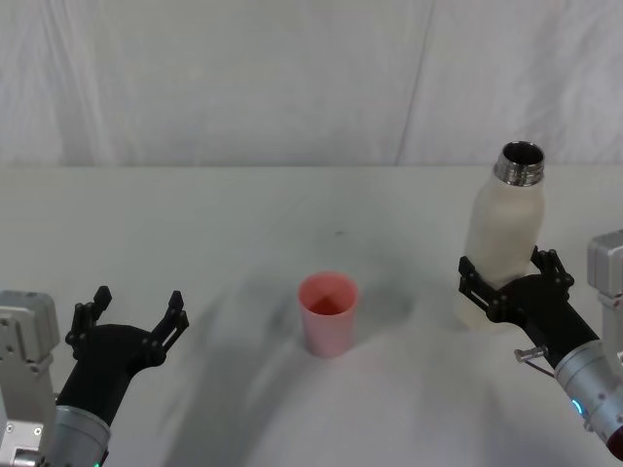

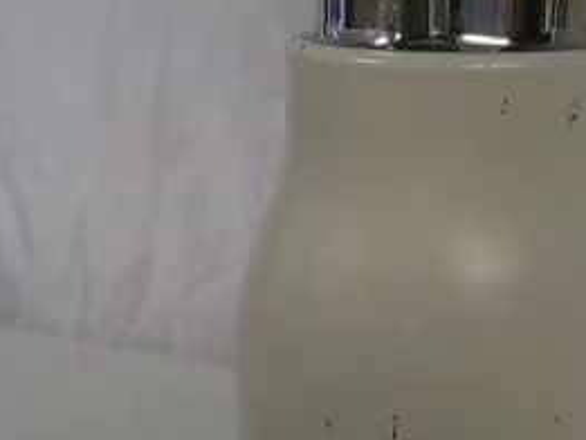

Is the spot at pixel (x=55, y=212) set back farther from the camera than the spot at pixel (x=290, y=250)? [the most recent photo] Yes.
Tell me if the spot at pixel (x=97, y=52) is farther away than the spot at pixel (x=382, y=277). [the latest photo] Yes.
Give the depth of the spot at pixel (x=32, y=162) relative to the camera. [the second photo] 684 mm.
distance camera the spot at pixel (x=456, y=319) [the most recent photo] 105 mm.
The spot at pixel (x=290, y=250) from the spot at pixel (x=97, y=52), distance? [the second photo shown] 551 mm.
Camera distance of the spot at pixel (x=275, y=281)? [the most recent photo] 118 mm.
